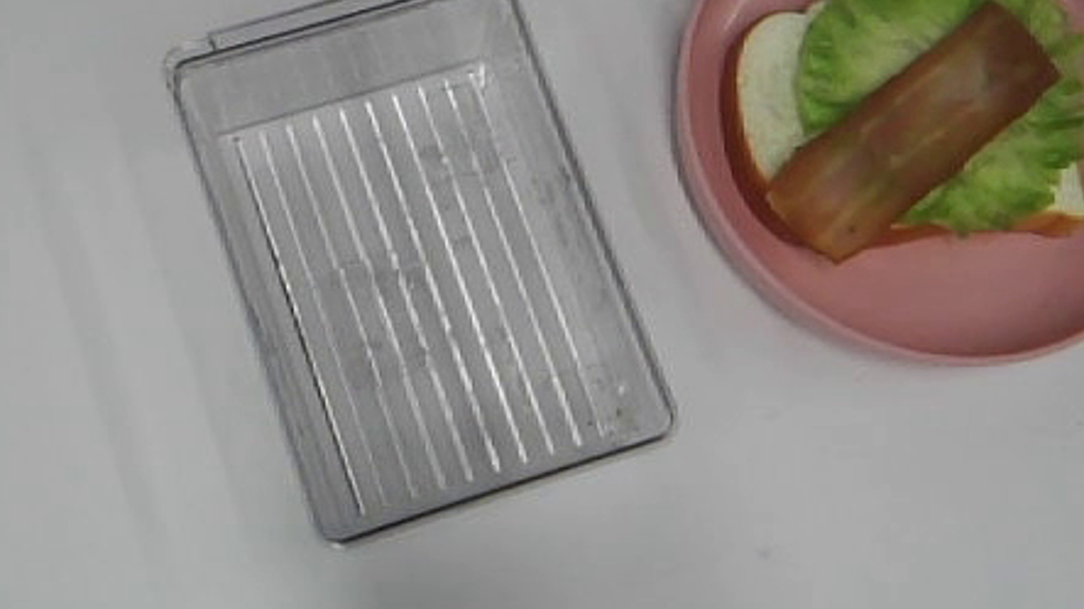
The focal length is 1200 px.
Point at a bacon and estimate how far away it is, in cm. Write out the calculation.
Location: (911, 135)
Endpoints: (795, 231), (1029, 34)
Span in pixels = sqrt((1029 - 795)^2 + (231 - 34)^2) = 306 px
True span ≈ 12.3 cm
Depth = focal length * true span / span in pixels = 1200 * 12.3 / 306 = 48.2 cm
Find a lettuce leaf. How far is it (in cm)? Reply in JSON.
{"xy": [884, 18], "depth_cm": 48.3}
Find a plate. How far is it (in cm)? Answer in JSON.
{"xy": [982, 299], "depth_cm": 48.4}
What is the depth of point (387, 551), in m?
0.455
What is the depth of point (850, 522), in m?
0.468
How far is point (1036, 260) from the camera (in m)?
0.490
